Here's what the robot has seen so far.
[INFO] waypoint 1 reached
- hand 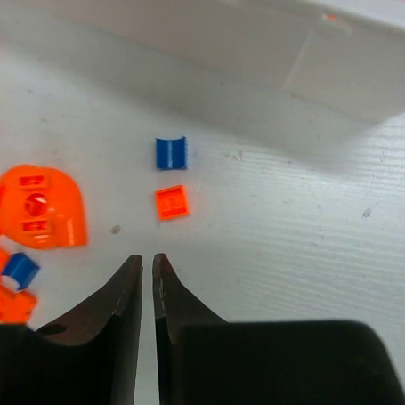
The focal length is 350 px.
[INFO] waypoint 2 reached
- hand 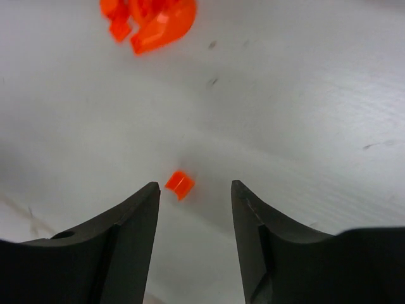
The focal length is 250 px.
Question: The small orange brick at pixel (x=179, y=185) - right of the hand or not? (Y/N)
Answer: N.

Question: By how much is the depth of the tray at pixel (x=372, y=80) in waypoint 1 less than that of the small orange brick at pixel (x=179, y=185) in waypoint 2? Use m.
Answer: 0.065m.

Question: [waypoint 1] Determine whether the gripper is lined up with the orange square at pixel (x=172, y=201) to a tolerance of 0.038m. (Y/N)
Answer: Y.

